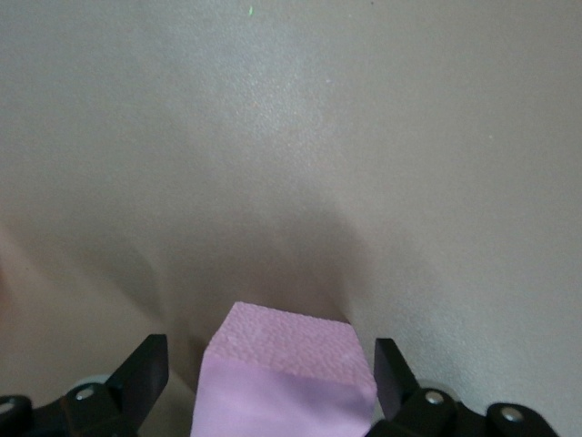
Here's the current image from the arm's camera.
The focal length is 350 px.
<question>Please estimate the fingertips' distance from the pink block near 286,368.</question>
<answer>4.8 centimeters</answer>
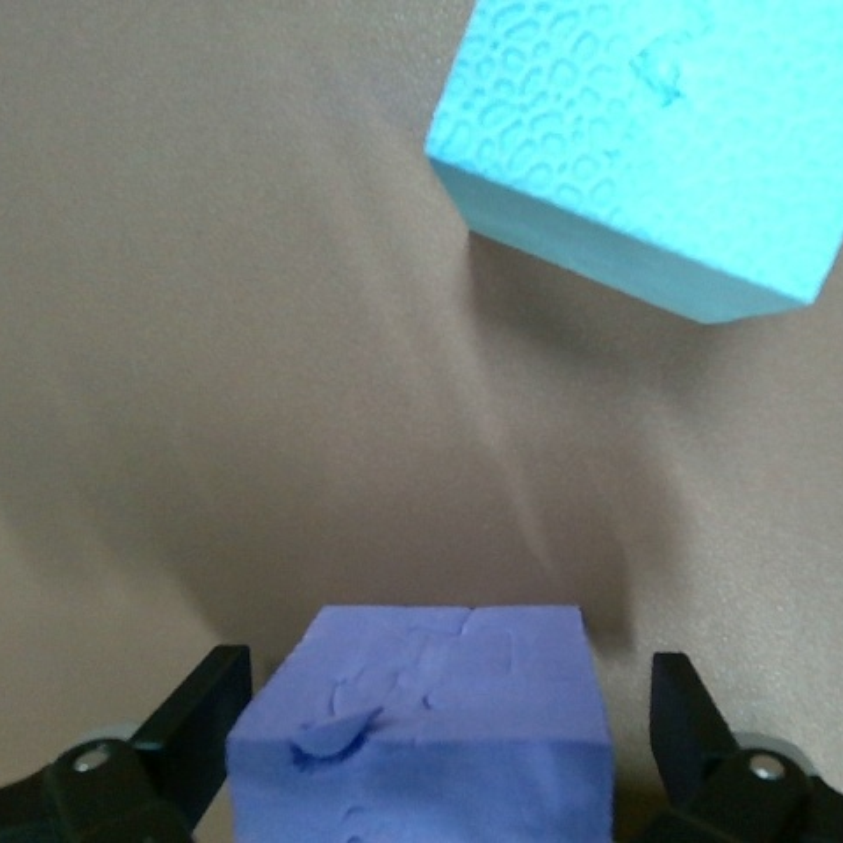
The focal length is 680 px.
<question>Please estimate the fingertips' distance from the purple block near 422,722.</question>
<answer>5.5 centimeters</answer>
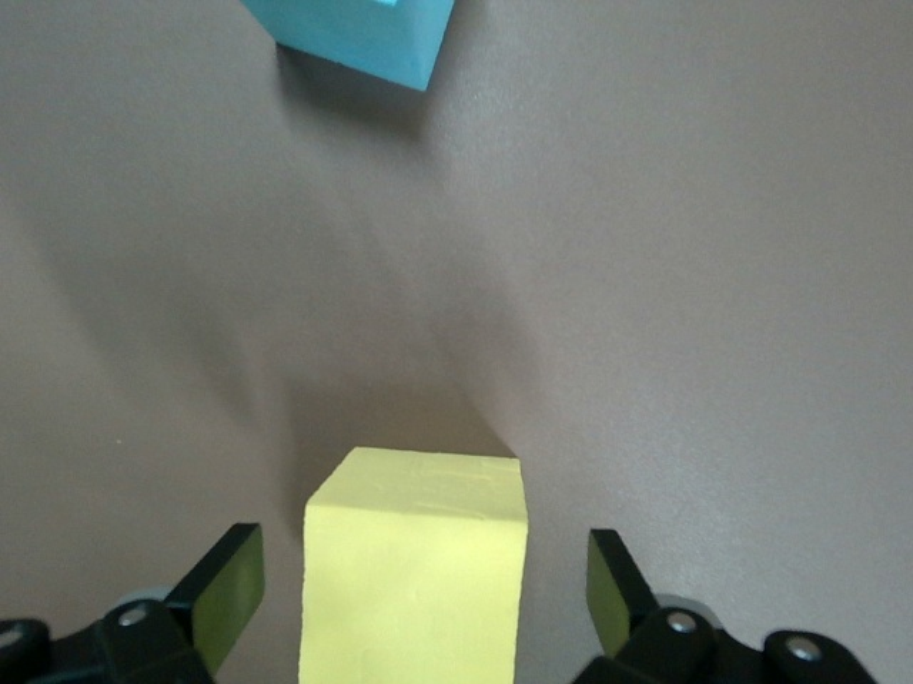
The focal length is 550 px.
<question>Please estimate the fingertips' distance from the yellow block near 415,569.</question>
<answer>0.7 centimeters</answer>
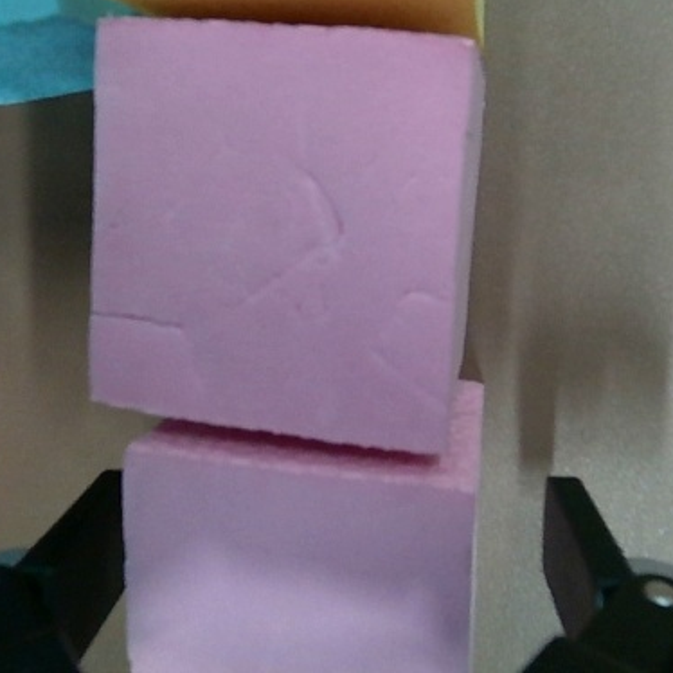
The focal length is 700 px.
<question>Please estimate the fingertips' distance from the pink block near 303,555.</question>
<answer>5.4 centimeters</answer>
